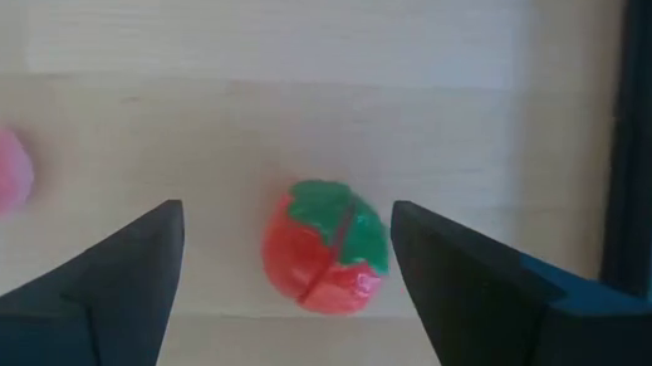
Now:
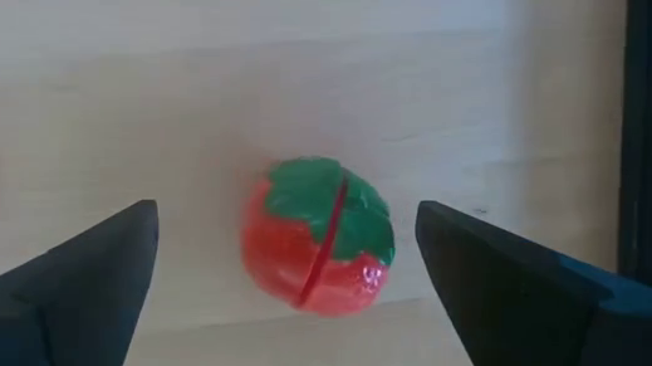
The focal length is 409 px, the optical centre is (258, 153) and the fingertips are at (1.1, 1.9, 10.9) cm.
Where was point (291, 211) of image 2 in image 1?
[307, 219]
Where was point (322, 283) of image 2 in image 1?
[323, 282]
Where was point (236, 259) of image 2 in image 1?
[257, 256]
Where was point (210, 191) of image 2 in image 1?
[240, 198]
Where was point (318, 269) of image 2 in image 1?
[322, 270]
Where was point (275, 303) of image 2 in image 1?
[283, 299]
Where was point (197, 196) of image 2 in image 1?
[229, 201]
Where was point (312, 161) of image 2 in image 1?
[327, 183]
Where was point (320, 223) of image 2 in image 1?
[329, 232]
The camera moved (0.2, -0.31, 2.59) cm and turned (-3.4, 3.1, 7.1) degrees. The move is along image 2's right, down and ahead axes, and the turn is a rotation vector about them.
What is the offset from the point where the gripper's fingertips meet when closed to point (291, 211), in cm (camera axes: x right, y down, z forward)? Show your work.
Same point in image 1: (307, 219)
Lens distortion: small
Without the rotation = (307, 219) rotated by (3.4, -3.1, -7.1) degrees = (291, 189)
Disparity in y = 189 - 211 = -22 px
Pixels from centre = 189 - 153 = 36 px
Depth = (focal length * move down - pixels from centre * move ahead) / disparity = (409 * (-0.31) - 36 * 2.59) / (-22) = (-126.79 - 93.24) / (-22) = -220.03 / (-22) = 10.0 cm
Right of the camera = (x - centre x) * depth / focal length = (291 - 258) * 10.0 / 409 = 0.8 cm
Down from the camera = (y - centre y) * depth / focal length = (211 - 153) * 10.0 / 409 = 1.4 cm
From the fingertips = (right, down, depth) - fingertips = (0.8, 1.4, 10.0) - (1.1, 1.9, 10.9) = (-0.3, -0.5, -0.9) cm
If I closed now, would that point be between the fingertips? yes
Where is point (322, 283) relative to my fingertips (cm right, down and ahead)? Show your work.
Same point in image 1: (323, 282)
Lens distortion: small
Without the rotation = (323, 282) rotated by (3.4, -3.1, -7.1) degrees = (313, 248)
Disparity in y = 248 - 283 = -35 px
Pixels from centre = 248 - 153 = 95 px
Depth = (focal length * move down - pixels from centre * move ahead) / disparity = (409 * (-0.31) - 95 * 2.59) / (-35) = (-126.79 - 246.05) / (-35) = -372.84 / (-35) = 10.7 cm
Right of the camera = (x - centre x) * depth / focal length = (322 - 258) * 10.7 / 409 = 1.7 cm
Down from the camera = (y - centre y) * depth / focal length = (283 - 153) * 10.7 / 409 = 3.4 cm
From the fingertips = (right, down, depth) - fingertips = (1.7, 3.4, 10.7) - (1.1, 1.9, 10.9) = (0.6, 1.5, -0.2) cm
If I closed now, would that point be between the fingertips? maybe
